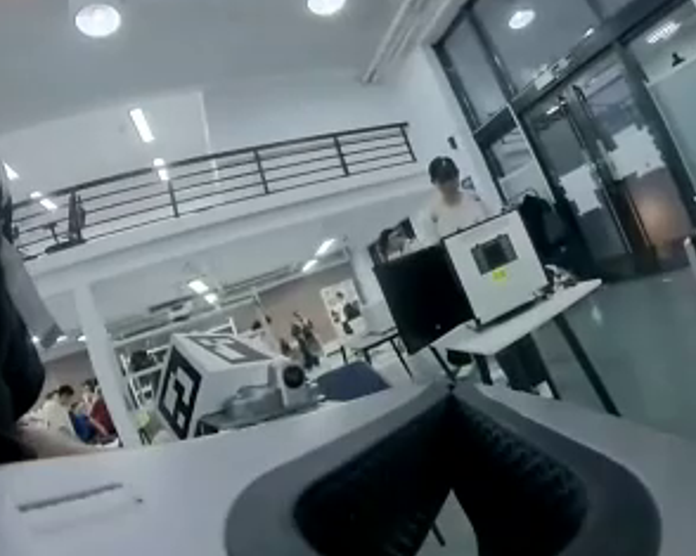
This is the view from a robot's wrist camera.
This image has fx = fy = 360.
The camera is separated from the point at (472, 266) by 1.57 m.
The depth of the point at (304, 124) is 5.44 m.
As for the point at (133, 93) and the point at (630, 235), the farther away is the point at (133, 93).
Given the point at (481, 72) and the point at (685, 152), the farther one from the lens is the point at (481, 72).
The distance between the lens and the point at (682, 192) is 2.42 m.
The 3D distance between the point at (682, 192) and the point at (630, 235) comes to 0.83 m.
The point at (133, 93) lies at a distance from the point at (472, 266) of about 5.64 m.
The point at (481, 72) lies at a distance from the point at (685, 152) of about 3.07 m.
